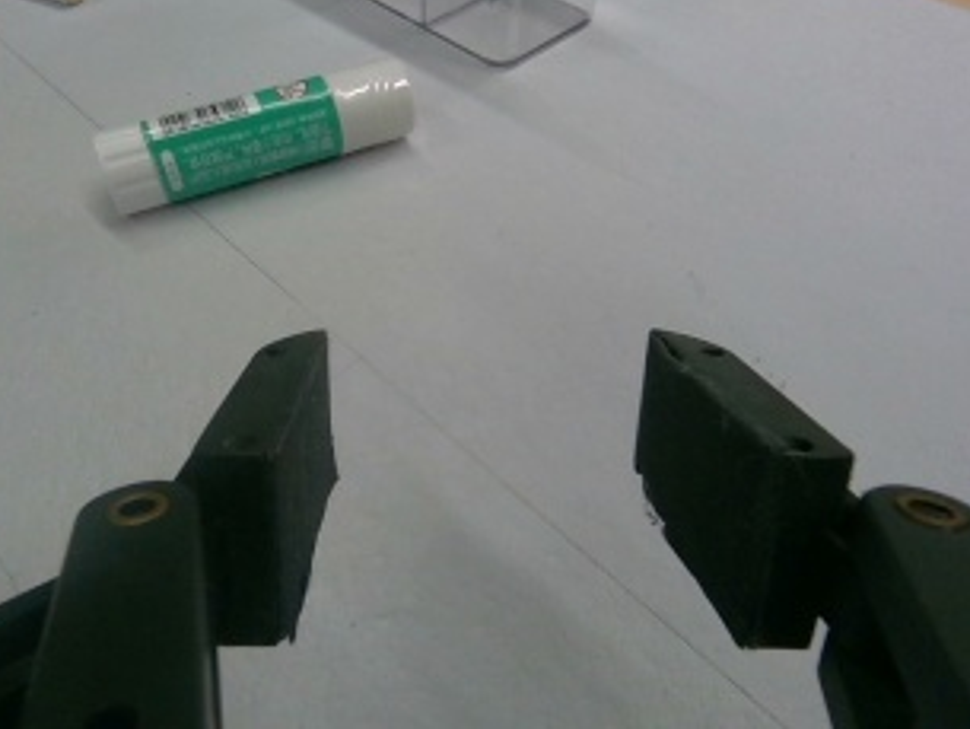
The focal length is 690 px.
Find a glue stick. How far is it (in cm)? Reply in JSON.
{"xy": [195, 151], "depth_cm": 20.2}
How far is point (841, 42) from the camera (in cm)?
27.3
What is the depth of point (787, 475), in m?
0.071
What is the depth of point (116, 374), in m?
0.180
